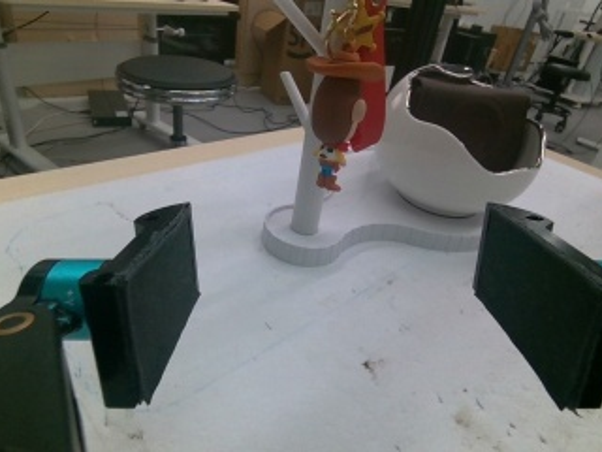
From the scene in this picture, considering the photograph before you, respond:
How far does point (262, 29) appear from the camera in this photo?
103.56 inches

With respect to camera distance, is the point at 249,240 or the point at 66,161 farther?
the point at 66,161

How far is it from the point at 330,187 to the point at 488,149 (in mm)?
173

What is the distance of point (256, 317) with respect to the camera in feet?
0.765

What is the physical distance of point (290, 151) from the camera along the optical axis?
438 millimetres

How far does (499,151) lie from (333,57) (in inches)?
7.48

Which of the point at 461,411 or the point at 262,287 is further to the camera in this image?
the point at 262,287

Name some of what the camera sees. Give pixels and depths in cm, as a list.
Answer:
- figurine [335,113]: 20.4 cm

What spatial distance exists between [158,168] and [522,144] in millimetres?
315

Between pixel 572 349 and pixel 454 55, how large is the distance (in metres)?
4.036

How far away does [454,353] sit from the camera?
234 mm

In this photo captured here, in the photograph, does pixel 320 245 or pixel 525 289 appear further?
pixel 320 245

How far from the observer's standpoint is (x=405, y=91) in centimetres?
31.5

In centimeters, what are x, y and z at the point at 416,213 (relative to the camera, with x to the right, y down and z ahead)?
(9.5, -1.0, 33.7)

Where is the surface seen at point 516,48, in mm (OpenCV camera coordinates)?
(1957, -1616, 3681)

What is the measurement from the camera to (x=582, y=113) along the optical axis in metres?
3.533

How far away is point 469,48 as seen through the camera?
355.2 centimetres

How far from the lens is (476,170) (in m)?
0.290
